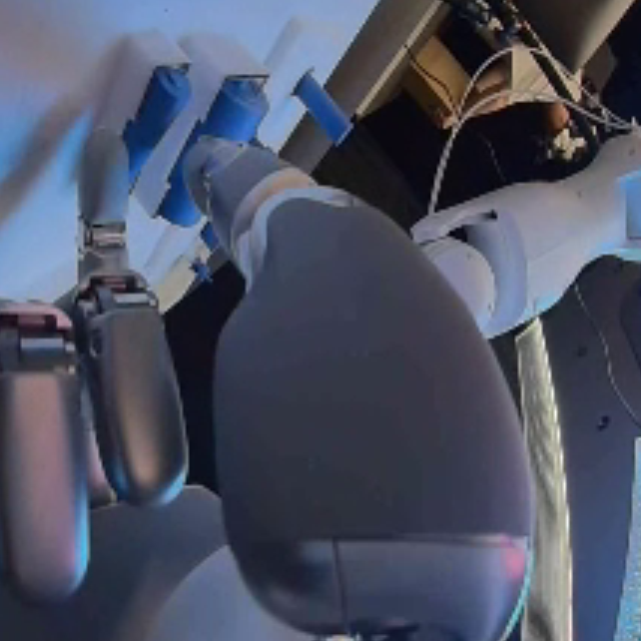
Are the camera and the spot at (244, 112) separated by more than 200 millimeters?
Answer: nope
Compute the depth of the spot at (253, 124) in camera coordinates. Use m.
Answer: ~0.15 meters
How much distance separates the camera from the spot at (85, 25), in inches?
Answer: ~3 inches
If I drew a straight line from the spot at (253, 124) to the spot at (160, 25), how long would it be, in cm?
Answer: ~5 centimeters
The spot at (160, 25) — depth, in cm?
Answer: ~11 centimeters
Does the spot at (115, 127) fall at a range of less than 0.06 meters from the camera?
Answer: nope
